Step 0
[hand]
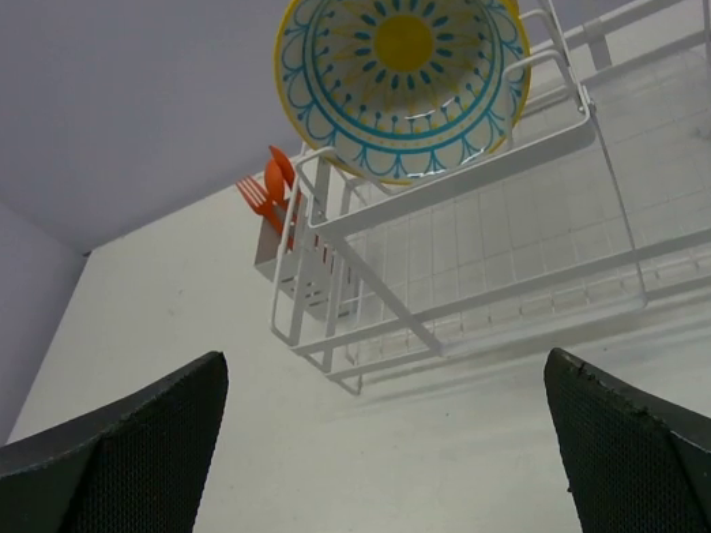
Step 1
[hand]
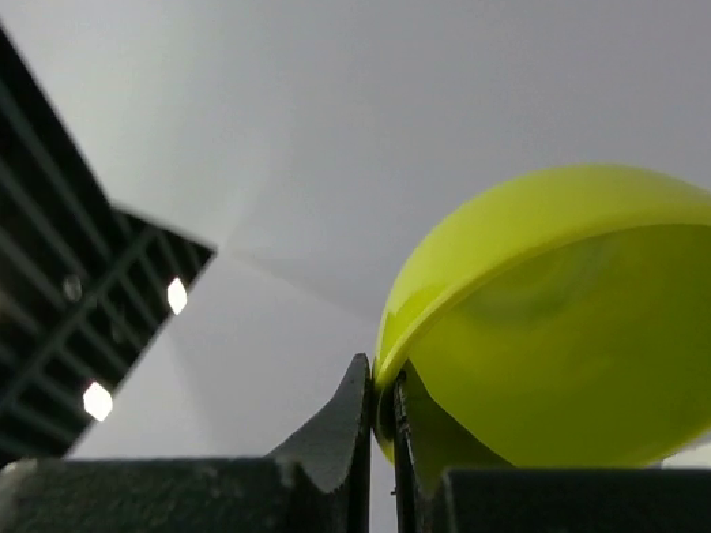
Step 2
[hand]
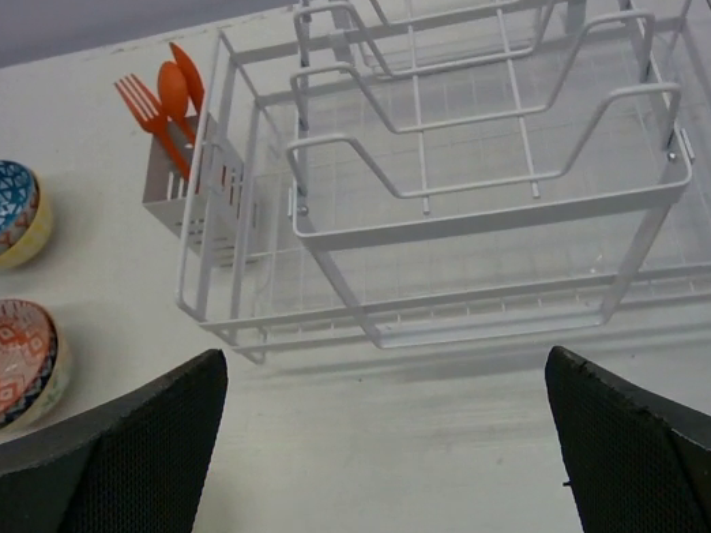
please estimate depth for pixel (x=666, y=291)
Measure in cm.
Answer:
Roughly 40.4 cm
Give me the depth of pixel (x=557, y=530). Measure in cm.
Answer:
Roughly 35.1 cm
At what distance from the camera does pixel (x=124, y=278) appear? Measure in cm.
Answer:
Roughly 54.0 cm
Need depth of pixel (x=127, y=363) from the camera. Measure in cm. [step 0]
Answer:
Roughly 78.0 cm
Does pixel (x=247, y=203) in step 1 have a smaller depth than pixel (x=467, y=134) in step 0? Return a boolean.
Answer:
False
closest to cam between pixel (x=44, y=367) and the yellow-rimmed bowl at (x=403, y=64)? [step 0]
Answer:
The yellow-rimmed bowl at (x=403, y=64)
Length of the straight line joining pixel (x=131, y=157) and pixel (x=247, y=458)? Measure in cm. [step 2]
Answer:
Roughly 36.9 cm
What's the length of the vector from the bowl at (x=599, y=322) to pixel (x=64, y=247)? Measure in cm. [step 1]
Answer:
Roughly 331.7 cm
